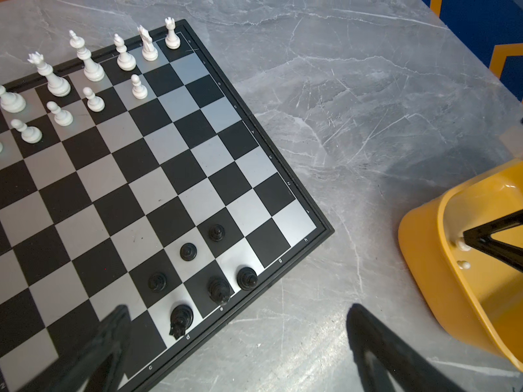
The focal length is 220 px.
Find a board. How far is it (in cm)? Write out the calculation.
Location: (76, 206)
Opposite edges: (65, 63), (176, 365)
Span in the image = sqrt((176 - 65)^2 + (365 - 63)^2) = 322 px
Real span: about 31.7 cm
Distance from the camera = focal length * real span / span in the image = 220 * 31.7 / 322 = 21.7 cm
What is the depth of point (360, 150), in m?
0.30
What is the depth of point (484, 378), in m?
0.24
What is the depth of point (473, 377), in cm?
23.9
